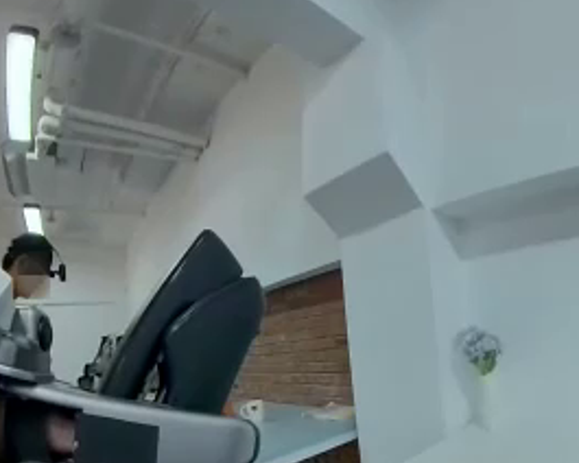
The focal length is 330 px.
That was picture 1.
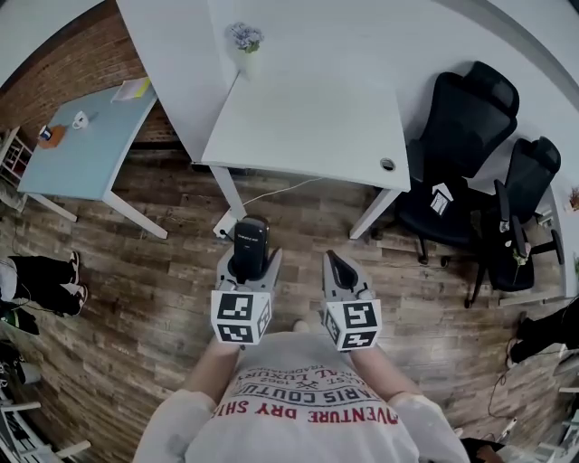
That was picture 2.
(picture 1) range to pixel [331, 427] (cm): 119
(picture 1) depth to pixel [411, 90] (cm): 113
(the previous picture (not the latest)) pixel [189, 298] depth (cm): 18
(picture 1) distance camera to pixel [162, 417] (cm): 13
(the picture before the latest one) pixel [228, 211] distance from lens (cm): 245
